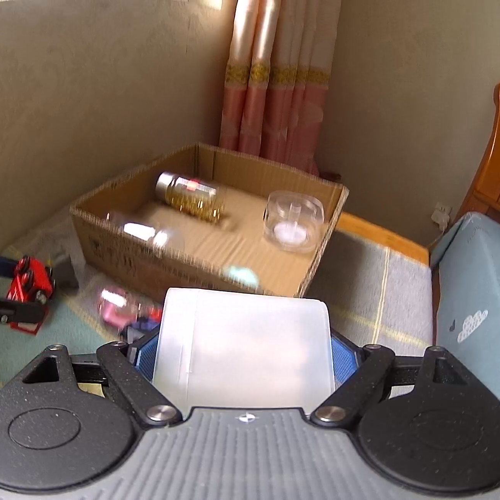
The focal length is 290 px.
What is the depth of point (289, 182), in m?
0.40
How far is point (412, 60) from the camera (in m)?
0.80
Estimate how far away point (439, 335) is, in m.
0.77
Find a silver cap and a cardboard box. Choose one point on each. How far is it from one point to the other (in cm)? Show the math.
Silver cap: at (165, 177), depth ≈ 36.1 cm
Cardboard box: at (148, 269), depth ≈ 25.2 cm
Gap across the image ≈ 12.2 cm
Depth gap = 36.1 − 25.2 = 10.9 cm
Distance = √(gap across the image² + depth gap²) = √(12.2² + 10.9²) = 16.4 cm
